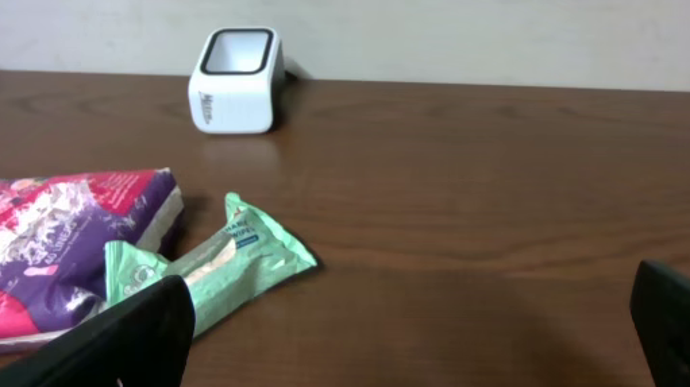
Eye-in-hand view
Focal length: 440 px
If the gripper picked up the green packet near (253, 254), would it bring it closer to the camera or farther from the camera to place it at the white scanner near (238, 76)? Farther
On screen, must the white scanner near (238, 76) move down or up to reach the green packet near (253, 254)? Down
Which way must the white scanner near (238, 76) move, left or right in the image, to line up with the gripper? Right
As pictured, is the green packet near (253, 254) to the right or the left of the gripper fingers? Left
